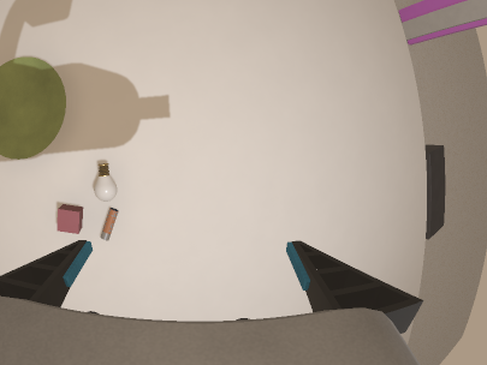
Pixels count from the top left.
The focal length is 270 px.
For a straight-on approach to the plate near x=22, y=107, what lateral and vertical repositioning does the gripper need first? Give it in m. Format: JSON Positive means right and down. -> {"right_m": -0.274, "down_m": -0.052}
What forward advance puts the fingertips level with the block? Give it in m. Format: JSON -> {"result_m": 0.211}
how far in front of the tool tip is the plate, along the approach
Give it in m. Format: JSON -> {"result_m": 0.253}
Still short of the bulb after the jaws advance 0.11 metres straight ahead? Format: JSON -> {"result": true}
